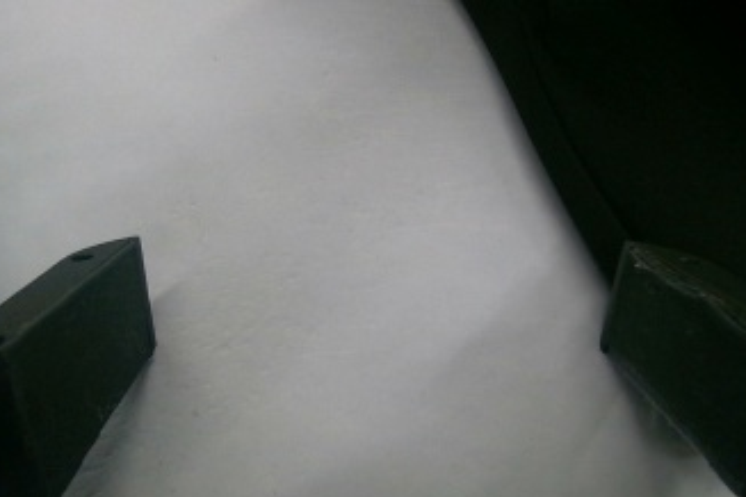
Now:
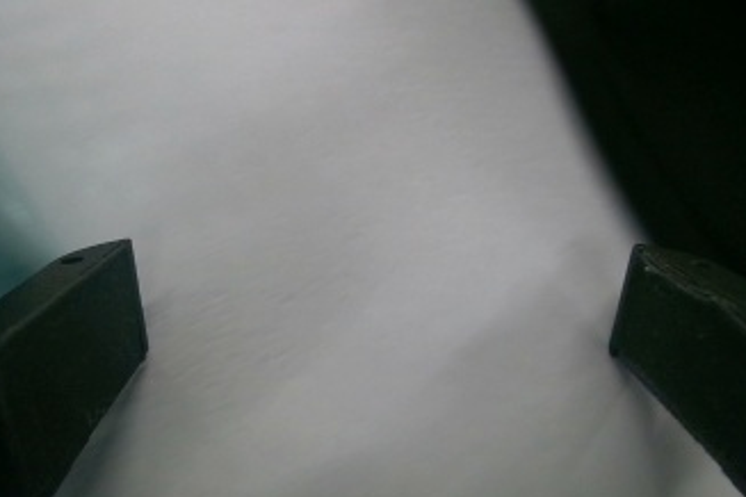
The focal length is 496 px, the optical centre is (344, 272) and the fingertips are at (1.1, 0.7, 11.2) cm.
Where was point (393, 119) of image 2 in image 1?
[349, 138]
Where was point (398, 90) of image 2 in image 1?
[352, 108]
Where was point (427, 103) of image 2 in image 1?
[382, 121]
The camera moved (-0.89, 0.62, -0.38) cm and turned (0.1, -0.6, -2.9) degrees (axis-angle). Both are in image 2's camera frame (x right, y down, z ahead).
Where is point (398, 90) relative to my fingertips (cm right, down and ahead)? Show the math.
Same point in image 1: (352, 108)
Lens distortion: small
Without the rotation = (352, 108) rotated by (-0.1, 0.6, 2.9) degrees = (365, 110)
Disparity in x = 365 - 398 = -33 px
Pixels from centre = 365 - 344 = 21 px
Depth = (focal length · move right - pixels from centre · move ahead) / disparity = (496 · (-0.89) - 21 · (-0.38)) / (-33) = (-441.44 - (-7.98)) / (-33) = -433.46 / (-33) = 13.1 cm
Right of the camera = (x - centre x) · depth / focal length = (398 - 344) · 13.1 / 496 = 1.4 cm
Down from the camera = (y - centre y) · depth / focal length = (90 - 272) · 13.1 / 496 = -4.8 cm
From the fingertips = (right, down, depth) - fingertips = (1.4, -4.8, 13.1) - (1.1, 0.7, 11.2) = (0.3, -5.5, 1.9) cm
Between the fingers? no
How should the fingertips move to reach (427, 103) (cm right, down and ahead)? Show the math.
Same point in image 1: (382, 121)
Lens distortion: small
Without the rotation = (382, 121) rotated by (-0.1, 0.6, 2.9) degrees = (395, 124)
Disparity in x = 395 - 427 = -32 px
Pixels from centre = 395 - 344 = 51 px
Depth = (focal length · move right - pixels from centre · move ahead) / disparity = (496 · (-0.89) - 51 · (-0.38)) / (-32) = (-441.44 - (-19.38)) / (-32) = -422.06 / (-32) = 13.2 cm
Right of the camera = (x - centre x) · depth / focal length = (427 - 344) · 13.2 / 496 = 2.2 cm
Down from the camera = (y - centre y) · depth / focal length = (103 - 272) · 13.2 / 496 = -4.5 cm
From the fingertips = (right, down, depth) - fingertips = (2.2, -4.5, 13.2) - (1.1, 0.7, 11.2) = (1.1, -5.2, 2.0) cm
Between the fingers? no
